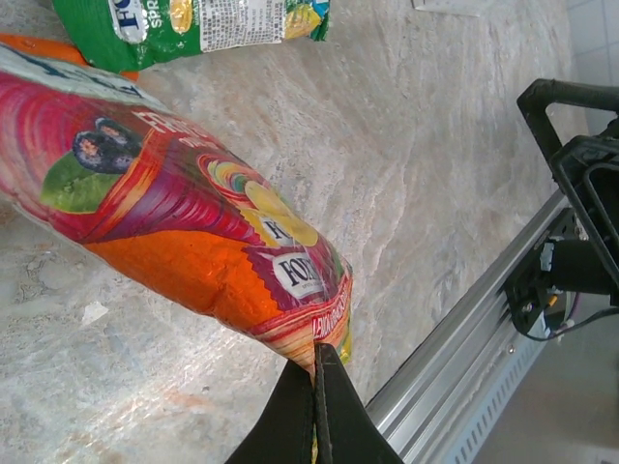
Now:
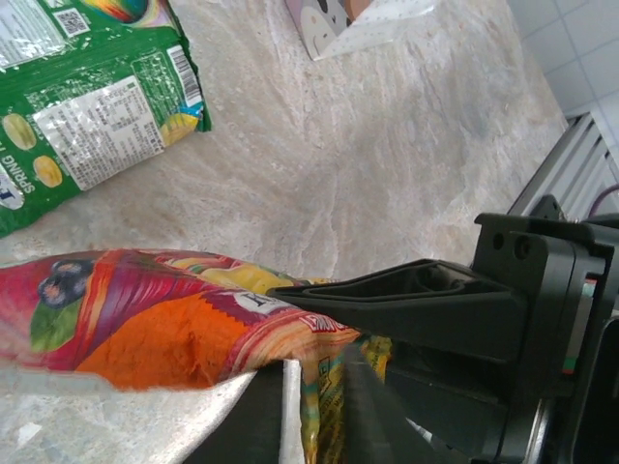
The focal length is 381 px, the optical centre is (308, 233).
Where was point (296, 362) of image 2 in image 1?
moved
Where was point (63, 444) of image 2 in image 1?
[126, 335]
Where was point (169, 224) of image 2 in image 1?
[266, 128]
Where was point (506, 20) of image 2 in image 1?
[564, 33]
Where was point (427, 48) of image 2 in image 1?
[503, 35]
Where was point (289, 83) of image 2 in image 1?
[391, 23]
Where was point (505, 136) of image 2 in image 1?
hidden
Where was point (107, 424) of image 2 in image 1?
[173, 325]
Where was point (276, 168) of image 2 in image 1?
[367, 104]
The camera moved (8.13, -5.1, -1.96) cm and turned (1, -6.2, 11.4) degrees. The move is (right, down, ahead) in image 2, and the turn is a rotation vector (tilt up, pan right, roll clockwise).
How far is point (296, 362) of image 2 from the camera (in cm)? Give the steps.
Same point in image 1: it moved, so can't triangulate
Estimated depth ≈ 8.2 cm
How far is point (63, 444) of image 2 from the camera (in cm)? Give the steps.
Same point in image 1: (126, 335)
Lens distortion: small
Without the rotation = (126, 335) rotated by (-1, 6.2, -11.4) degrees = (196, 367)
Disparity in x = 196 - 63 = 133 px
Pixels from centre = 196 - 308 = -112 px
Depth = (focal length × move right - pixels from centre × move ahead) / disparity = (381 × 8.13 - (-112) × (-1.96)) / 133 = (3097.53 - 219.52) / 133 = 2878.01 / 133 = 21.6 cm
